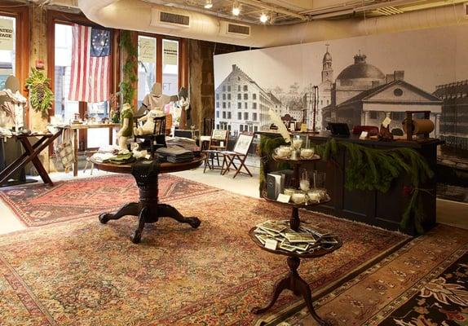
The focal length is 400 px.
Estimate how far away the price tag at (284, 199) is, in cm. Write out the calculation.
Edges: (277, 197), (290, 200)
Real size ≈ 8.2 cm
Size in the image = sqrt((290 - 277)^2 + (200 - 197)^2) = 13 px
Depth = focal length * real size / size in the image = 400 * 8.2 / 13 = 252.3 cm
